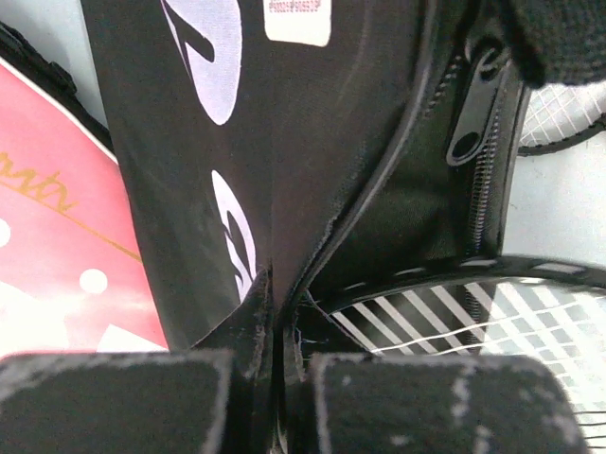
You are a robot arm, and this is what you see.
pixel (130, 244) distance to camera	23.9 cm
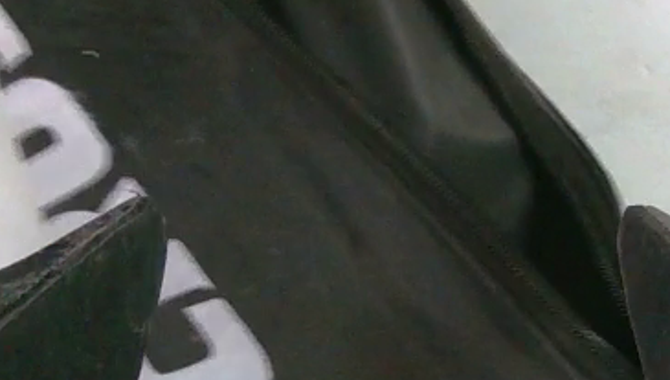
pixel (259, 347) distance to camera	24.7 cm
